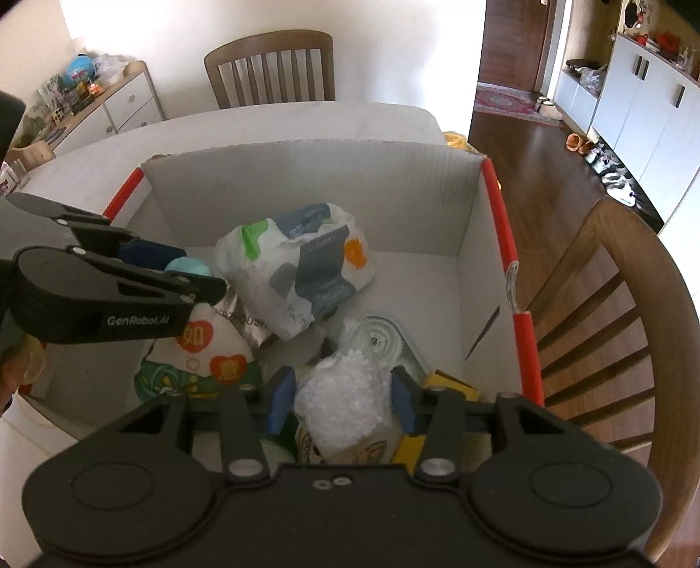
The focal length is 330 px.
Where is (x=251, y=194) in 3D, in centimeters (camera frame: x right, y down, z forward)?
(-7.4, -8.3, 24.7)

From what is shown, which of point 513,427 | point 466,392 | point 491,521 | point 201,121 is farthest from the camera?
point 201,121

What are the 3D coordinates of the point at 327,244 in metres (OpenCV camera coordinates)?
(-0.010, -0.035, 0.213)

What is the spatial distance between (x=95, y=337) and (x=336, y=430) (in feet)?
0.34

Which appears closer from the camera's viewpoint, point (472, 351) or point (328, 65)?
point (472, 351)

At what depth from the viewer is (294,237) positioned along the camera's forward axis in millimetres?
196

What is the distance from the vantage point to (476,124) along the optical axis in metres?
1.81

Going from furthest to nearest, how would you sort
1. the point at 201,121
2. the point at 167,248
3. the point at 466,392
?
the point at 201,121 → the point at 167,248 → the point at 466,392

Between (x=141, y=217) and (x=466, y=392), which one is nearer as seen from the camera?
(x=466, y=392)

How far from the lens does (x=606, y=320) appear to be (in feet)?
3.16

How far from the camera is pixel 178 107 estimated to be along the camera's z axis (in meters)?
1.08

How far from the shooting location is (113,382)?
20.7cm

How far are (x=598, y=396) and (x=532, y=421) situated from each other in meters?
1.13

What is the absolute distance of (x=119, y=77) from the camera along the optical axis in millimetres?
817

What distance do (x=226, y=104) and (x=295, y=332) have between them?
115.7 cm

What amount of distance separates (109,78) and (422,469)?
145.5 cm

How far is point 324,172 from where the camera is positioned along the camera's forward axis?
0.734 feet

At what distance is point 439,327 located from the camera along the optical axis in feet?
0.79

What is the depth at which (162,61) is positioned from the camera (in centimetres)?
88.3

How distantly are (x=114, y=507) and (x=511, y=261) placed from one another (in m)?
0.17

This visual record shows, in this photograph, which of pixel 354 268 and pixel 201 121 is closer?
pixel 354 268

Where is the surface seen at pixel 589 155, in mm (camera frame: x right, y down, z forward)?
(1646, -954, 1561)

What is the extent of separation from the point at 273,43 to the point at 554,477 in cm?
120.8
